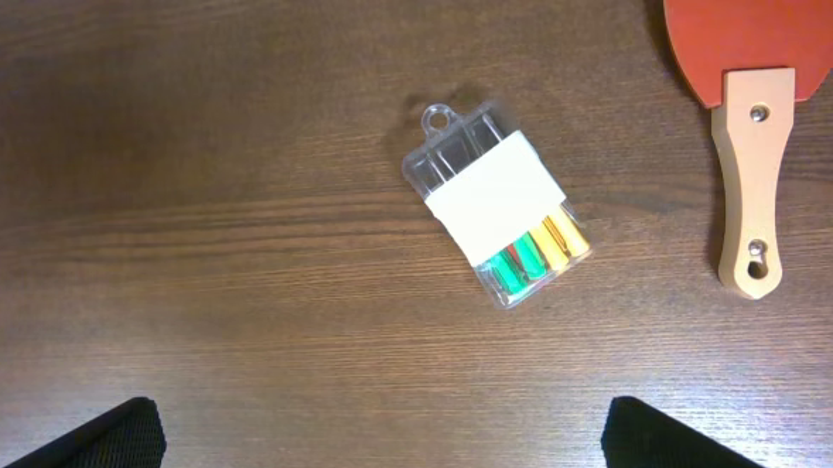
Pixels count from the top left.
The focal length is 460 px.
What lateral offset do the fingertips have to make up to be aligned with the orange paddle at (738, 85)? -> right by 20.7 cm
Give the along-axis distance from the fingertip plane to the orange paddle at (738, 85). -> 20.7 cm
